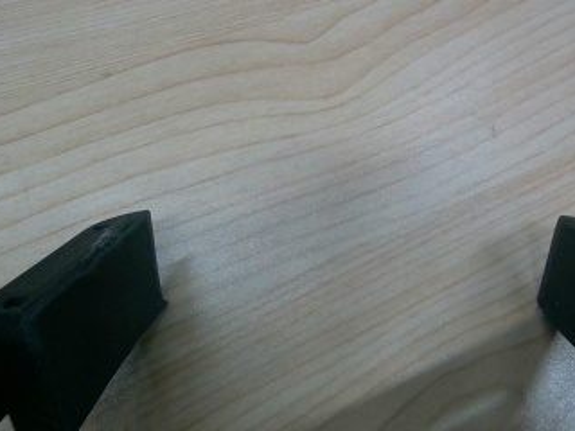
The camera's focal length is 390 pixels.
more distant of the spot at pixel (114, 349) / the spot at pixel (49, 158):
The spot at pixel (49, 158)
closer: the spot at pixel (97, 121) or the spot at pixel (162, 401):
The spot at pixel (162, 401)
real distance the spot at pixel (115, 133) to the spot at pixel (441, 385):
112mm
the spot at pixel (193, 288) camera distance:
99mm
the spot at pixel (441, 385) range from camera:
86mm
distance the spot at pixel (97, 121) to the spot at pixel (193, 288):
63mm
